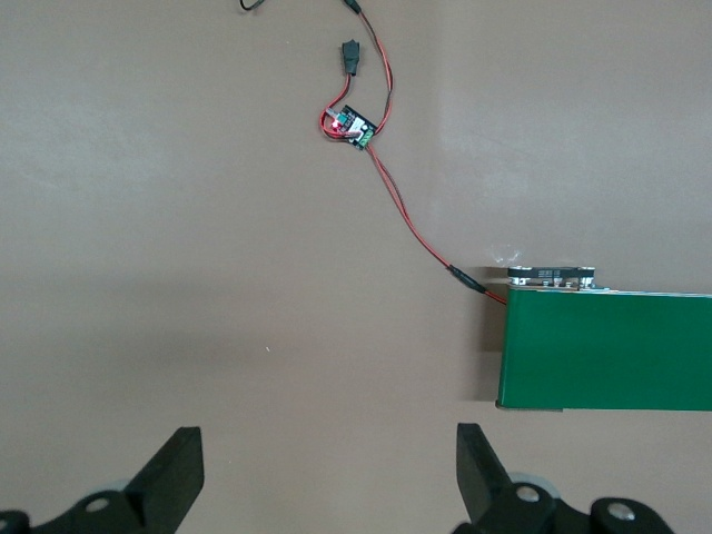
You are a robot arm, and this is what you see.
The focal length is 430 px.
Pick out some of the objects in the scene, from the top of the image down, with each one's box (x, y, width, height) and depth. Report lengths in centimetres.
black wire connector: [342, 39, 17, 37], 51.9 cm
small circuit board: [332, 106, 44, 44], 53.2 cm
black wire connector: [447, 265, 40, 29], 57.4 cm
small circuit board: [507, 266, 88, 24], 54.3 cm
green rectangular box: [498, 287, 214, 124], 52.8 cm

